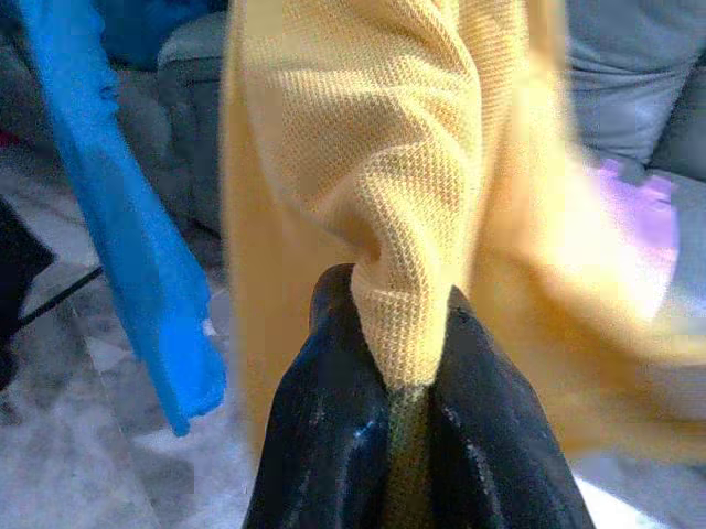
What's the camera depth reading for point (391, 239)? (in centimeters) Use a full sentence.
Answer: Measured from the camera, point (391, 239) is 6.4 cm away.
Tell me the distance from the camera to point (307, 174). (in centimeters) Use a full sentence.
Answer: The distance between the lens and point (307, 174) is 9.2 cm.
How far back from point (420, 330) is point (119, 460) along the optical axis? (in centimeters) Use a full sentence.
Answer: How much farther point (119, 460) is than point (420, 330) from the camera: 74.3 cm.
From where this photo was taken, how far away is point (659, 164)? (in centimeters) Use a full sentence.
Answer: The camera's distance to point (659, 164) comes out to 101.9 cm.
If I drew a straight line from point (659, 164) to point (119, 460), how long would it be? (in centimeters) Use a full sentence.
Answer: Between point (659, 164) and point (119, 460), the distance is 128.8 cm.
